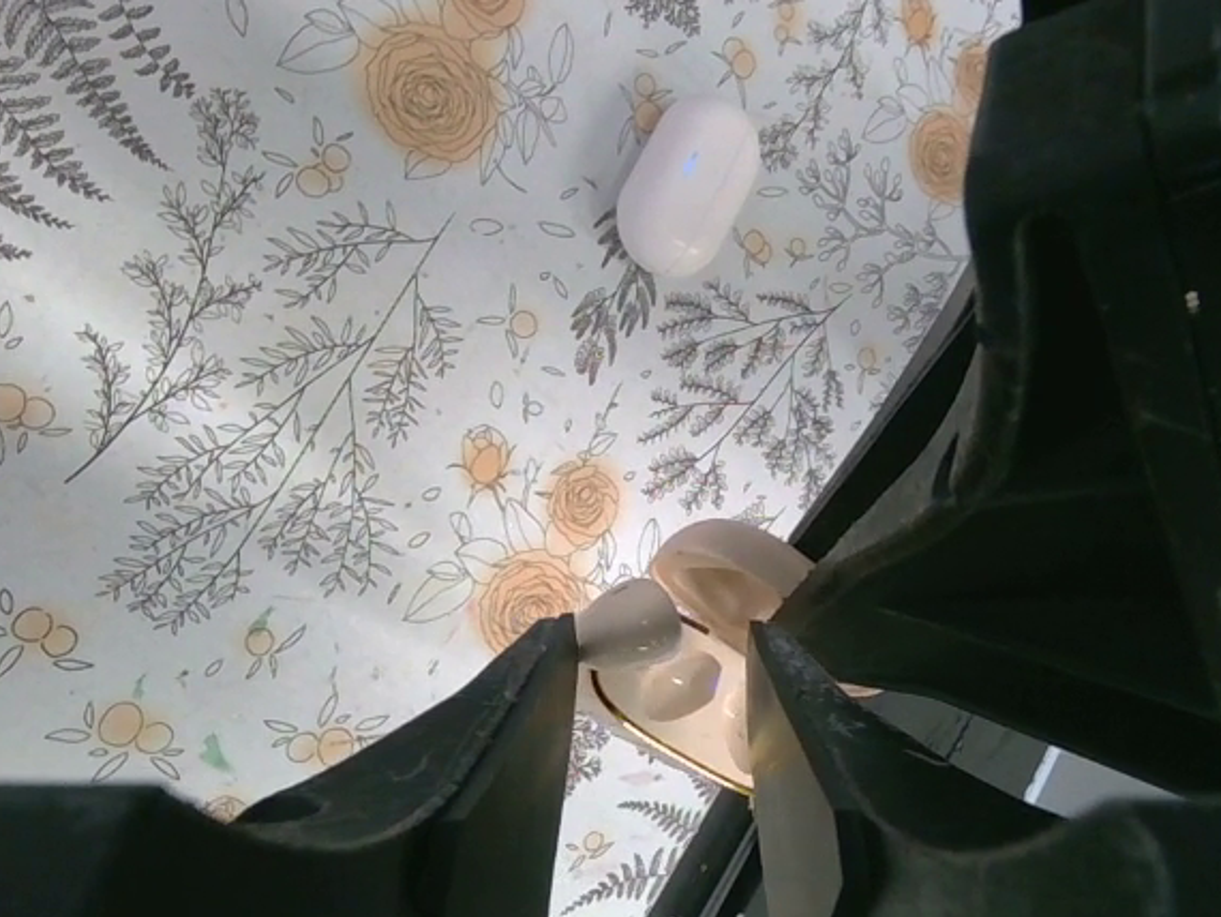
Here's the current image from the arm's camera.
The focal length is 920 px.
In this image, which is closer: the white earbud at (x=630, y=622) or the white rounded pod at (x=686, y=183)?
I'd say the white earbud.
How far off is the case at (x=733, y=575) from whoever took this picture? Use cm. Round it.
About 16 cm.
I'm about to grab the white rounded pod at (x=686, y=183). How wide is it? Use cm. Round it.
Maybe 4 cm.
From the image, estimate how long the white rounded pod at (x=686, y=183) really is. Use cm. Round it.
6 cm or so.
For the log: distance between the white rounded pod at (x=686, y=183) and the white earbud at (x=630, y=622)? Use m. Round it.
About 0.21 m.
